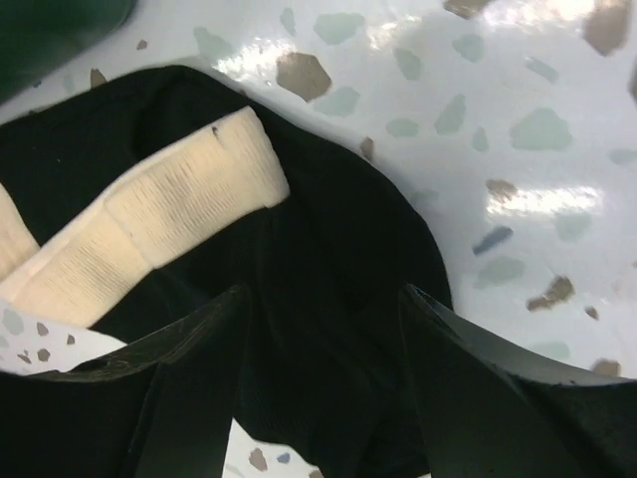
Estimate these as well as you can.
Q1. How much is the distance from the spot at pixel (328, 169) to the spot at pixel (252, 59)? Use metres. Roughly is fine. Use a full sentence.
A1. The estimated distance from the spot at pixel (252, 59) to the spot at pixel (328, 169) is 0.05 m.

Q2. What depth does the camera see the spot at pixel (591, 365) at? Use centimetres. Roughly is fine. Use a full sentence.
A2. The spot at pixel (591, 365) appears at a camera distance of 16 cm.

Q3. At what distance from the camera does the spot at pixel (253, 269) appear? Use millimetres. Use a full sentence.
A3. Relative to the camera, the spot at pixel (253, 269) sits at a depth of 168 mm.

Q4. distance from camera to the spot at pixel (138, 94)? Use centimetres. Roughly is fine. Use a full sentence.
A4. The spot at pixel (138, 94) appears at a camera distance of 16 cm.

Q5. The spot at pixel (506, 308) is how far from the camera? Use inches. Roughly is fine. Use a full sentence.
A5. The range from the camera to the spot at pixel (506, 308) is 6 in.

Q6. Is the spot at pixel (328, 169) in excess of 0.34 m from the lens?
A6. Nope.

